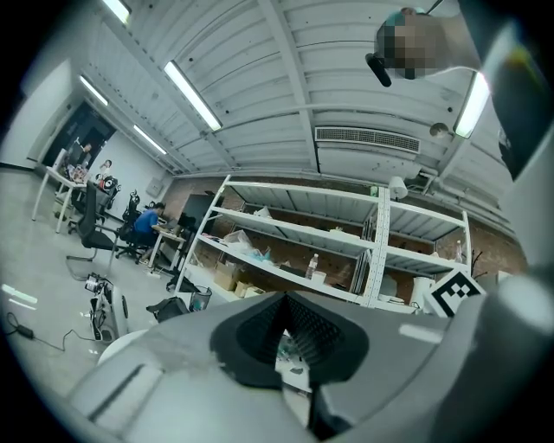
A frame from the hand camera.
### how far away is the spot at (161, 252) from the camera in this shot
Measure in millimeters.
2572

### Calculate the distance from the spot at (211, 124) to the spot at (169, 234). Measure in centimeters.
201

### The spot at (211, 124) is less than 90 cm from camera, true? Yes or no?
no

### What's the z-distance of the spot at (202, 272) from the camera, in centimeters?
138

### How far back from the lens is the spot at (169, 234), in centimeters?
200

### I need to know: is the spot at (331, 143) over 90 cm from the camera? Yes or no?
yes

